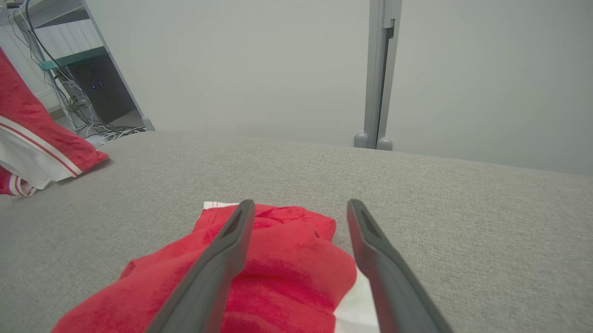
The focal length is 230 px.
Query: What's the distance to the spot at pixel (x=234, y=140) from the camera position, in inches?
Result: ~17.0 in
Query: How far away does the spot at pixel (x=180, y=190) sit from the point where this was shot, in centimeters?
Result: ~29.6 cm
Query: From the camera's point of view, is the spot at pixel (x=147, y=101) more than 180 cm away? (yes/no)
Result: no
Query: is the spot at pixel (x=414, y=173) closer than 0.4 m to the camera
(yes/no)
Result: yes
